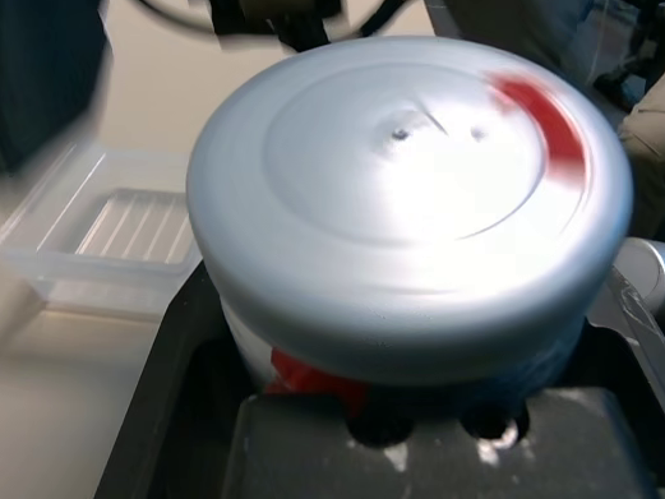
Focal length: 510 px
Tell me if the bottle at pixel x=410, y=212 would slide into a 2.6 centimetres opening without touching the sides. Answer: nope
If I'm looking through this camera, how far away is the bottle at pixel x=410, y=212? Round it. Don't use digits. Answer: seven centimetres
